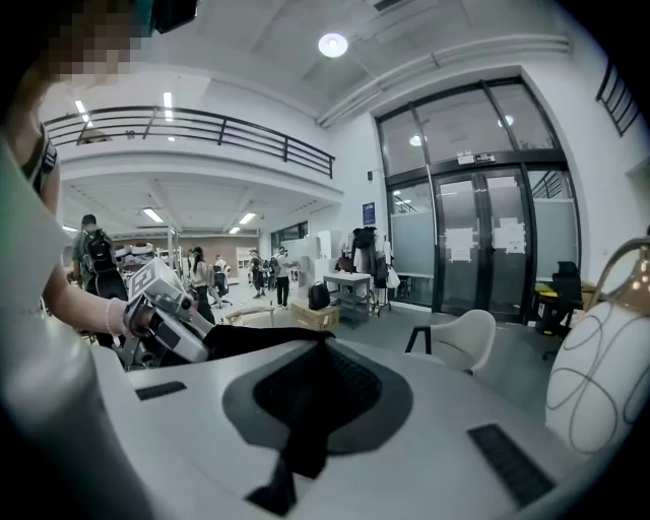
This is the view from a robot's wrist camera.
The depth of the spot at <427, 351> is 88.0 cm.
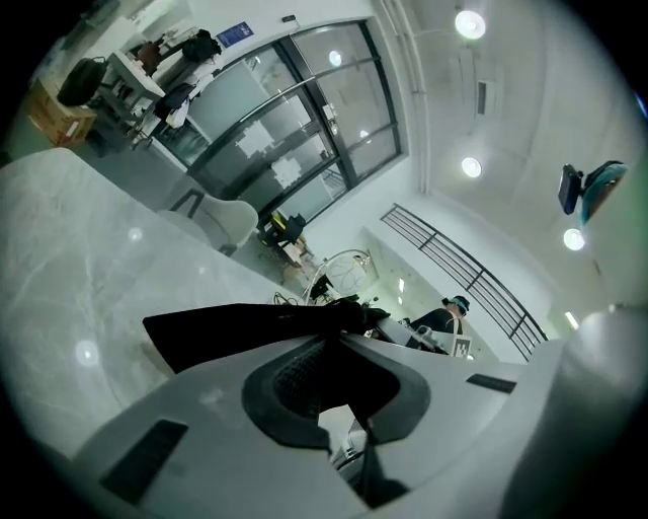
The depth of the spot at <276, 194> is 293.1 cm.
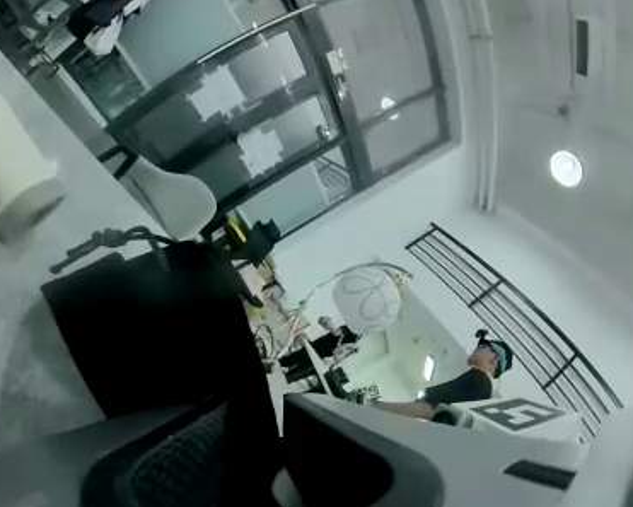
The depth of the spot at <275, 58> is 254.0 cm.
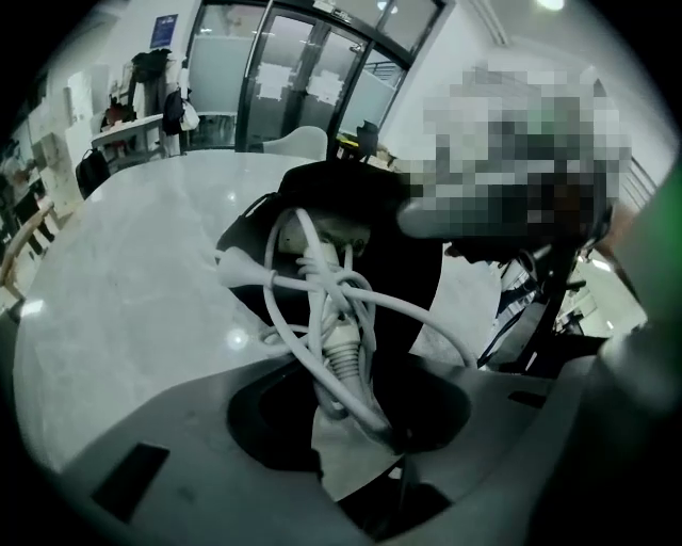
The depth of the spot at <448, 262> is 35.5 cm.
